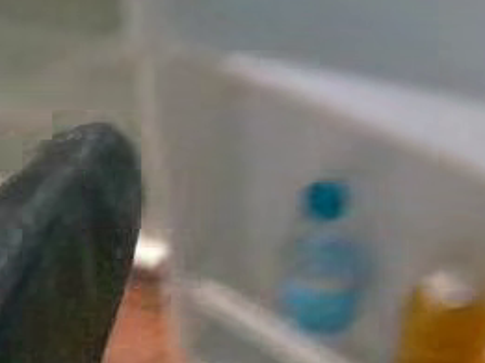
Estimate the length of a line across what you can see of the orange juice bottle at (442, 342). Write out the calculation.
Physical size ≈ 5.7 cm
Endpoints: (404, 327), (478, 356)
Size in pixels = √((478 - 404)² + (356 - 327)²) = 79 px
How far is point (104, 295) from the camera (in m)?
0.090
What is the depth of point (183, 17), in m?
0.479
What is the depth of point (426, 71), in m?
0.427
